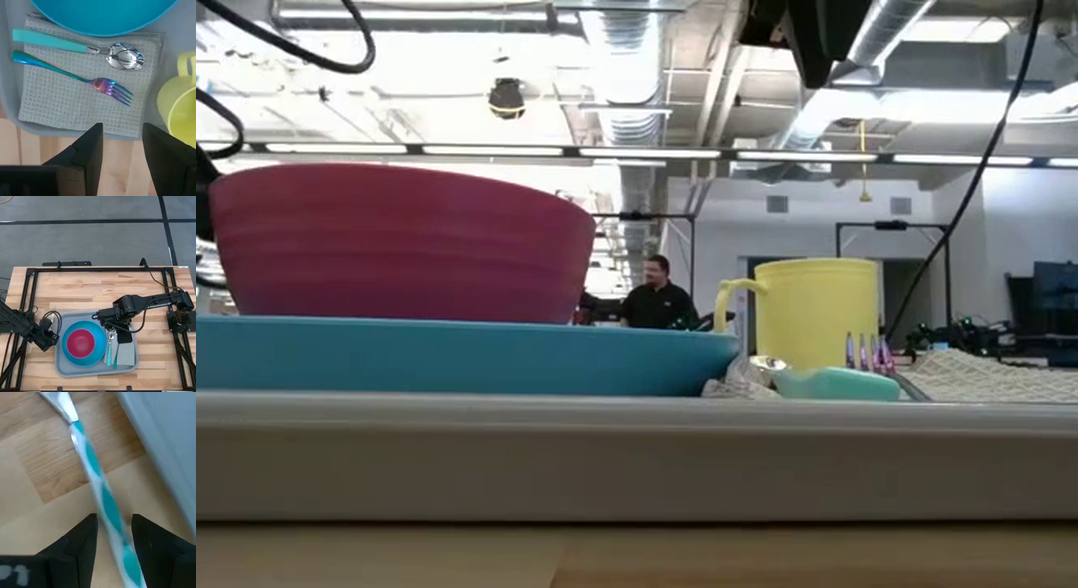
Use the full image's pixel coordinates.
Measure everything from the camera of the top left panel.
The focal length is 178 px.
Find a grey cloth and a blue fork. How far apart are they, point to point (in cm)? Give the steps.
Grey cloth: pixel (78, 103), depth: about 28.4 cm
Blue fork: pixel (72, 76), depth: about 27.4 cm
Gap in the image plane: about 4.3 cm
Depth gap = 28.4 - 27.4 = 1.0 cm
Distance = sqrt(gap in the image plane^2 + depth gap^2) = sqrt(4.3^2 + 1.0^2) = 4.4 cm
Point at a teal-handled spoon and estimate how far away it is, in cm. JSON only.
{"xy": [78, 49], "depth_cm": 26.0}
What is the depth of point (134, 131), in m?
0.288
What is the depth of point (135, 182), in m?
0.351
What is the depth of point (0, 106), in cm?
31.8
